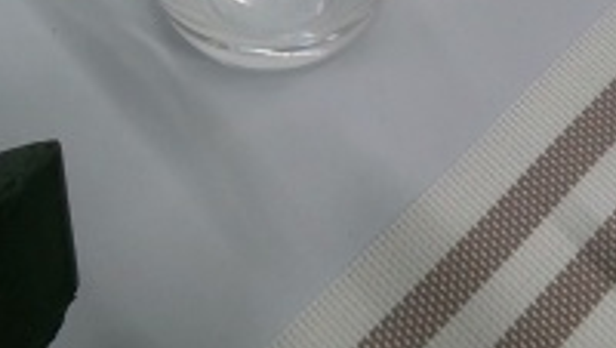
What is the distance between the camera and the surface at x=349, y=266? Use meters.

0.165

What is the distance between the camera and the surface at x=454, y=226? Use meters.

0.167

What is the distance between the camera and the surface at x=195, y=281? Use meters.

0.165

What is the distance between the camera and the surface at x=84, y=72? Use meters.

0.178

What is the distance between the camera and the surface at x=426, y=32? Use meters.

0.179

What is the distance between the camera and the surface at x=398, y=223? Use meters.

0.167

